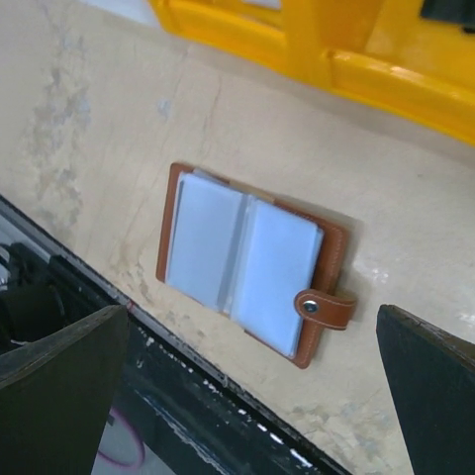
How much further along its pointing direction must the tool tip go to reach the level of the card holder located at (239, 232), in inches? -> The approach depth from the fingertips to the card holder located at (239, 232) is about 5 in.
